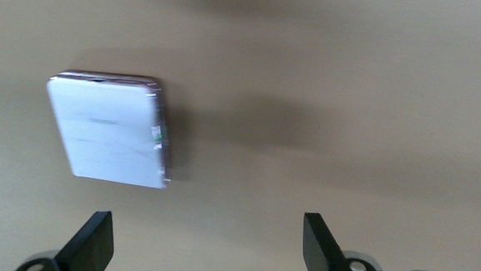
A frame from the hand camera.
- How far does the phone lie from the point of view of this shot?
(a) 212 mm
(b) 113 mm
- (a)
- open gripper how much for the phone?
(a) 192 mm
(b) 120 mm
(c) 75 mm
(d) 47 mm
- (c)
